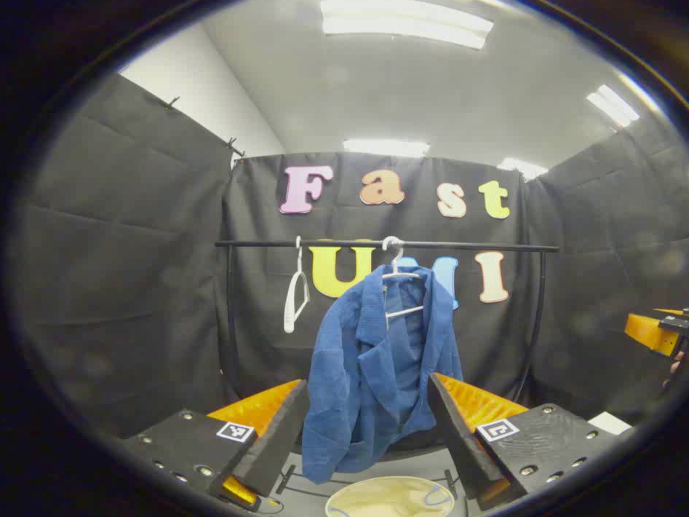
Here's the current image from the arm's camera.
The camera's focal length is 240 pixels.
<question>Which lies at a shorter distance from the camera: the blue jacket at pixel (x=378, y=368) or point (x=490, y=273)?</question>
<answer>The blue jacket at pixel (x=378, y=368)</answer>
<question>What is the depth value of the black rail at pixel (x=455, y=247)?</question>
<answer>Roughly 579 mm</answer>
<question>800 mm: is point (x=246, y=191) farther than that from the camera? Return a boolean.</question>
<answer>True</answer>
